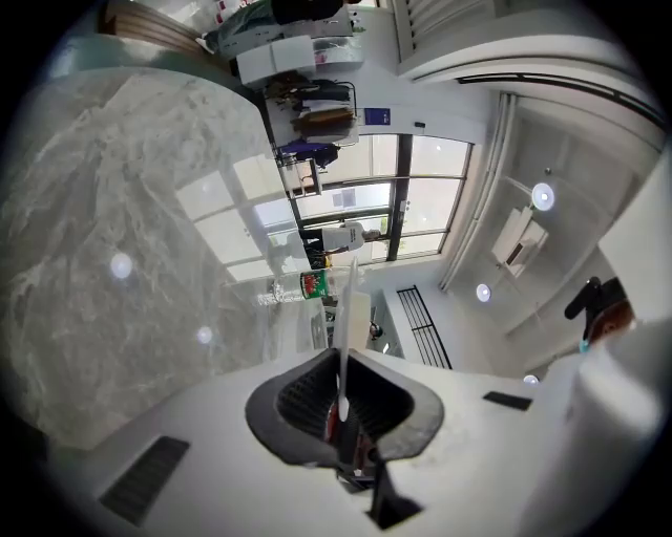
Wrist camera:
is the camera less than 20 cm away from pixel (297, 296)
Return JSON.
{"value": false}
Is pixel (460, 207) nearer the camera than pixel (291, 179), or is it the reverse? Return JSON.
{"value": "pixel (291, 179)"}
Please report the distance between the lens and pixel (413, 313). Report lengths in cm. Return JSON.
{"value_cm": 484}
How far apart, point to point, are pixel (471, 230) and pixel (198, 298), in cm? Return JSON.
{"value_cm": 524}
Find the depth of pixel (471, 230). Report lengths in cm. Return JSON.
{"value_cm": 355}
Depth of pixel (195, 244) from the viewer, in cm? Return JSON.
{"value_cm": 15}
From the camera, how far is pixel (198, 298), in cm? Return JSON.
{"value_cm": 15}
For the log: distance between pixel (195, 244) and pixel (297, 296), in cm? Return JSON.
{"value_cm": 23}
